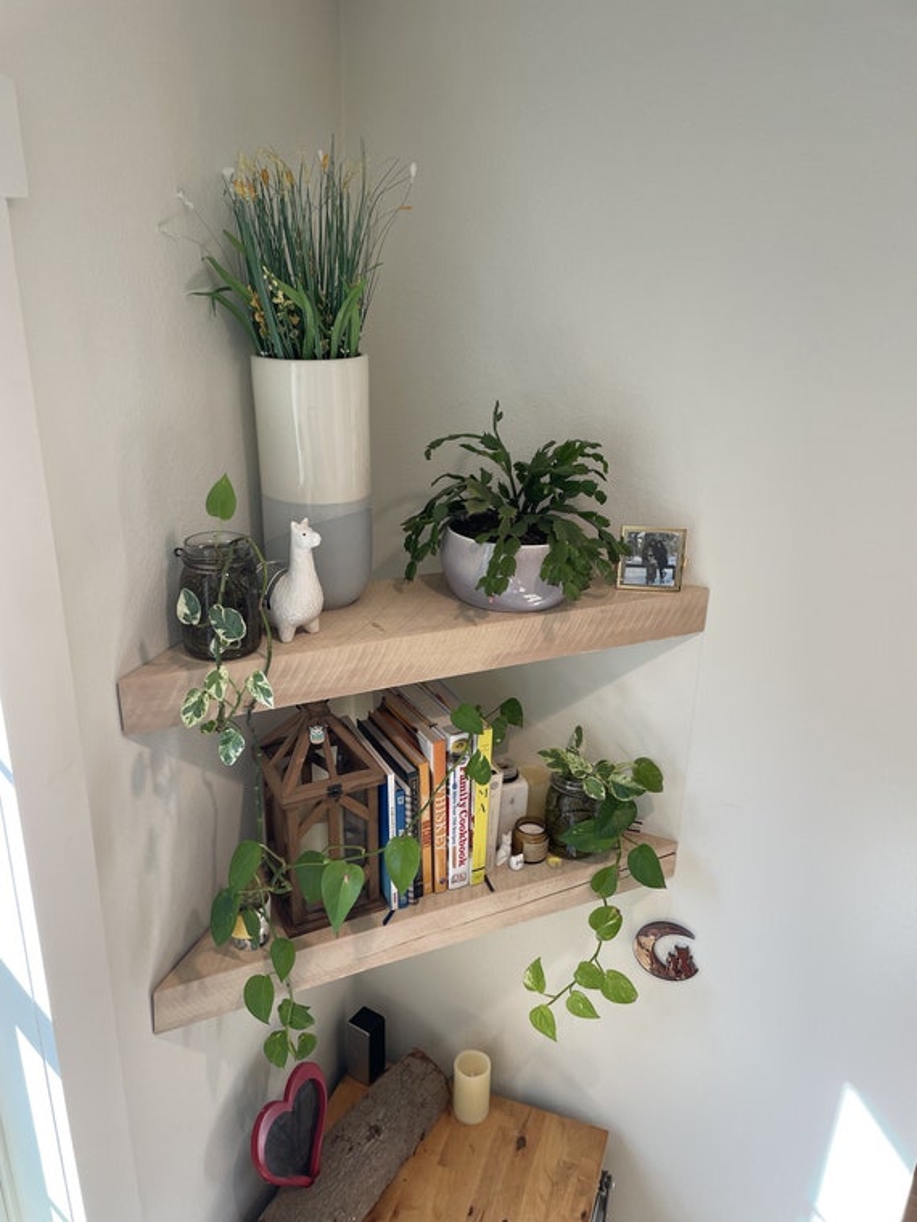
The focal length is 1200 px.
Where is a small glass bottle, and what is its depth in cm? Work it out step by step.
Pixel: (221, 586)
Edge pixels: (216, 531), (227, 660)
Apparent size = sqrt((227 - 216)**2 + (660 - 531)**2) = 129 px
Actual size ~ 14.4 cm
Depth = focal length * actual size / apparent size = 1200 * 14.4 / 129 = 134.0 cm
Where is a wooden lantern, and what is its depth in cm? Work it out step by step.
Pixel: (320, 804)
Edge pixels: (314, 705), (327, 923)
Apparent size = sqrt((327 - 314)**2 + (923 - 705)**2) = 218 px
Actual size ~ 27.9 cm
Depth = focal length * actual size / apparent size = 1200 * 27.9 / 218 = 153.6 cm
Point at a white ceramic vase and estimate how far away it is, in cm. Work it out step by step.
Pixel: (316, 465)
Edge pixels: (300, 362), (338, 603)
Apparent size = sqrt((338 - 300)**2 + (603 - 362)**2) = 244 px
Actual size ~ 28.9 cm
Depth = focal length * actual size / apparent size = 1200 * 28.9 / 244 = 142.1 cm
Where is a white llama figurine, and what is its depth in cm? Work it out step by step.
Pixel: (296, 586)
Edge pixels: (288, 640), (306, 518)
Apparent size = sqrt((306 - 288)**2 + (640 - 518)**2) = 123 px
Actual size ~ 14.2 cm
Depth = focal length * actual size / apparent size = 1200 * 14.2 / 123 = 138.5 cm
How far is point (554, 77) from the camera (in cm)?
151.6
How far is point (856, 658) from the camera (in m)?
1.543
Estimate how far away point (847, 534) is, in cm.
151.6
